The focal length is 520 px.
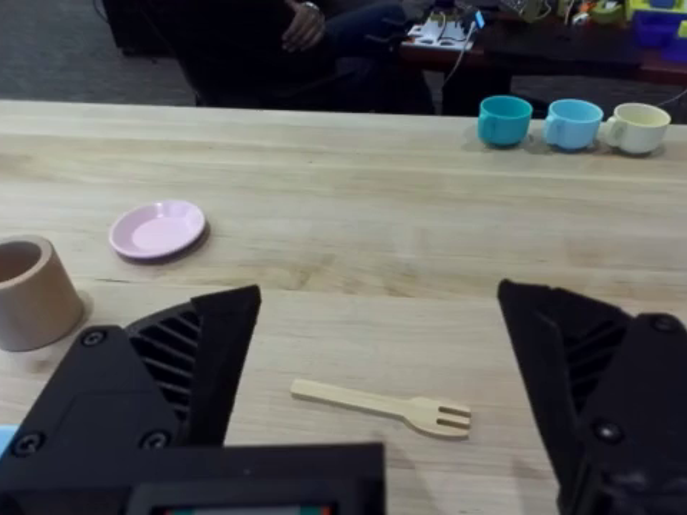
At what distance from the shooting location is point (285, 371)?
1.160ft

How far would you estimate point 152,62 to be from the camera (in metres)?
3.526

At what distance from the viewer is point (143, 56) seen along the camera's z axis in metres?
3.594

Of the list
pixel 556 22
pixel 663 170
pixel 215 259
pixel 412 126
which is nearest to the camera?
pixel 215 259

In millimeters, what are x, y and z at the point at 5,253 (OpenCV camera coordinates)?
(-234, -3, 377)

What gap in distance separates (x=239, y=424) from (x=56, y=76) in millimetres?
3708

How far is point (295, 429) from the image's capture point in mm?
321

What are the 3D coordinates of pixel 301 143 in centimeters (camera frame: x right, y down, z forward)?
(-4.7, -12.8, 59.1)

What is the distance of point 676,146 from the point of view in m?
0.564

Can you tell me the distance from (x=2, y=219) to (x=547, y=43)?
3.458ft

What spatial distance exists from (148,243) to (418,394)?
26.4 centimetres

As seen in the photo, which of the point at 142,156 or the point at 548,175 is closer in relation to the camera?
the point at 548,175

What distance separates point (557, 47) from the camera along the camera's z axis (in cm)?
108.4

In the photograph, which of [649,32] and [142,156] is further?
[649,32]

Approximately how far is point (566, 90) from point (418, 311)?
8.591 feet

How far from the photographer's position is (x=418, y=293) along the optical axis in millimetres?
404

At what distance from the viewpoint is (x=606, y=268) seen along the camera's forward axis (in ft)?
1.369
